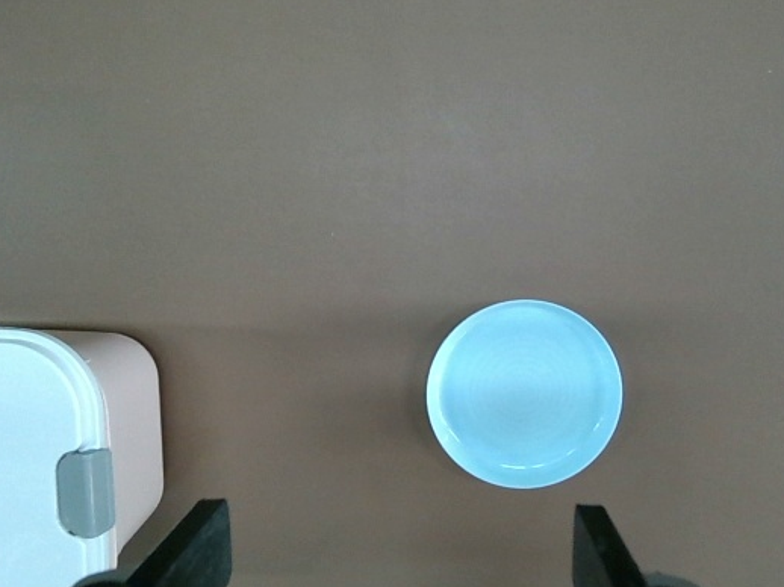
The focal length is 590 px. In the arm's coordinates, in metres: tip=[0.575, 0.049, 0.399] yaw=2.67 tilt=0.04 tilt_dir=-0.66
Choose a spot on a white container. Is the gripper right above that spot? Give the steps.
White container: pixel (59, 445)
Where the gripper would land: (447, 321)
Offset right in the picture ≈ -0.280 m
Offset up in the picture ≈ -0.069 m
Picture right, in the arm's axes = (cos(yaw), sin(yaw)) = (cos(2.67), sin(2.67)) = (-0.891, 0.454)
Picture up, in the arm's axes = (-sin(yaw), cos(yaw)) = (-0.454, -0.891)
Move = offset right × picture right + offset up × picture up = -0.280 × (-0.891, 0.454) + (-0.069) × (-0.454, -0.891) = (0.281, -0.066) m
Target = tip + move = (0.575, 0.049) + (0.281, -0.066) = (0.856, -0.017) m
Length of the move = √(0.281² + (-0.066)²) = 0.289 m
Lined up (within 0.02 m)? 0.289 ≥ 0.02, so no
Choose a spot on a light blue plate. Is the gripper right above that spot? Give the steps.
Light blue plate: pixel (524, 394)
Where the gripper would land: (447, 321)
Offset right in the picture ≈ 0.073 m
Offset up in the picture ≈ -0.071 m
Picture right, in the arm's axes = (cos(yaw), sin(yaw)) = (cos(2.67), sin(2.67)) = (-0.891, 0.454)
Picture up, in the arm's axes = (-sin(yaw), cos(yaw)) = (-0.454, -0.891)
Move = offset right × picture right + offset up × picture up = 0.073 × (-0.891, 0.454) + (-0.071) × (-0.454, -0.891) = (-0.033, 0.096) m
Target = tip + move = (0.575, 0.049) + (-0.033, 0.096) = (0.542, 0.145) m
Length of the move = √((-0.033)² + 0.096²) = 0.102 m
Lined up (within 0.02 m)? 0.102 ≥ 0.02, so no
